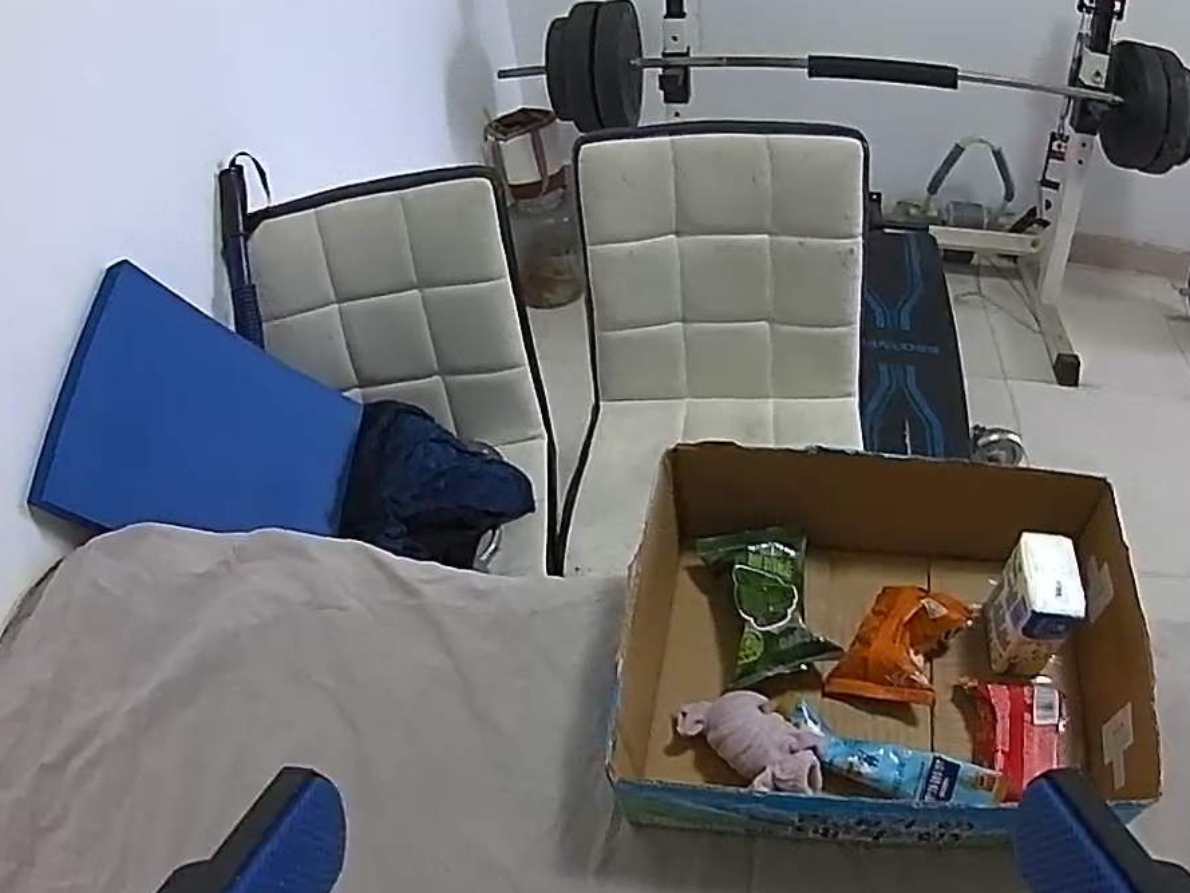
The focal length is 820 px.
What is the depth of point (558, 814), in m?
0.54
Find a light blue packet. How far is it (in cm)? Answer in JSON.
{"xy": [892, 769], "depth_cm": 51.0}
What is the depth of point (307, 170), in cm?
112.4
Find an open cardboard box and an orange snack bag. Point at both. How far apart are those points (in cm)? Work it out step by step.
Open cardboard box: pixel (885, 494), depth ≈ 59.8 cm
Orange snack bag: pixel (898, 641), depth ≈ 55.7 cm
Gap in the image plane ≈ 10.5 cm
Depth gap = 59.8 - 55.7 = 4.1 cm
Total distance = √(gap in the image plane² + depth gap²) = √(10.5² + 4.1²) = 11.3 cm
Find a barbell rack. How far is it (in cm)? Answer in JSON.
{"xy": [885, 72], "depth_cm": 157.4}
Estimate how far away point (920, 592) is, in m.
0.59
